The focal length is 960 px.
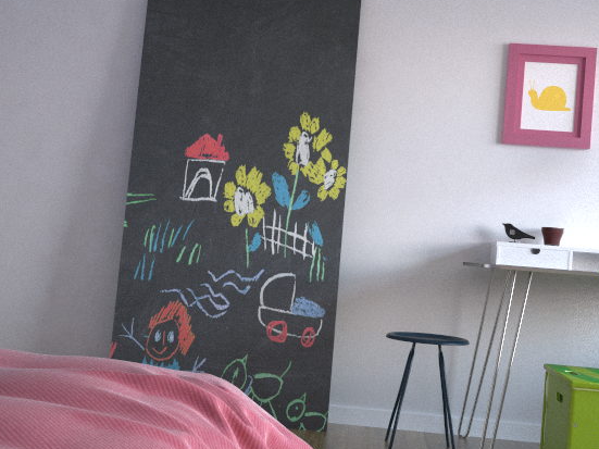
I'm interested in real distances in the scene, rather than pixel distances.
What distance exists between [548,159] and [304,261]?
1153mm

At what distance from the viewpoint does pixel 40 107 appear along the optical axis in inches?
173

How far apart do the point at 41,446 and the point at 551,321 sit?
318cm

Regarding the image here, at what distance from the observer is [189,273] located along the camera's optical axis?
415 cm

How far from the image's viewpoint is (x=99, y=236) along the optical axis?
436cm

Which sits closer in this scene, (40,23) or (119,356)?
(119,356)

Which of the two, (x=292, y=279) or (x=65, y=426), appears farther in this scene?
(x=292, y=279)

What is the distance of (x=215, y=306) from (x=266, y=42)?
118 cm

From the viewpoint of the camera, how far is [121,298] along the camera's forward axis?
13.6ft

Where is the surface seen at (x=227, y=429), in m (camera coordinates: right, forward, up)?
(-0.14, 1.90, -0.41)

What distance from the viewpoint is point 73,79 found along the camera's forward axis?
4390 millimetres

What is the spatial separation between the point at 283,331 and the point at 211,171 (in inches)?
30.1

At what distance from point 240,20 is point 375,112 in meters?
0.73

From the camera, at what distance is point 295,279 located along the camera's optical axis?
4.12 m

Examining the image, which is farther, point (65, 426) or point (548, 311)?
point (548, 311)

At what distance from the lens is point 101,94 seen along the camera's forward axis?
4380 millimetres

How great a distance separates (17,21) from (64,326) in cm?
142

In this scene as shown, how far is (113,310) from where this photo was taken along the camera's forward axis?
4343 millimetres

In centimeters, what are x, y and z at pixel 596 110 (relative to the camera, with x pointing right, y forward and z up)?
(129, 421, 50)

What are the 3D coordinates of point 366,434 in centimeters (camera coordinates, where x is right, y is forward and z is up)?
(28, 405, -88)

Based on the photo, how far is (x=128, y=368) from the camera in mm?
2108

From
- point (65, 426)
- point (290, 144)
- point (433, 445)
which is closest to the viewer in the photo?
point (65, 426)

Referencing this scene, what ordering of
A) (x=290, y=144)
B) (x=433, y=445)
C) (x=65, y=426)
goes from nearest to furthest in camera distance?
1. (x=65, y=426)
2. (x=433, y=445)
3. (x=290, y=144)
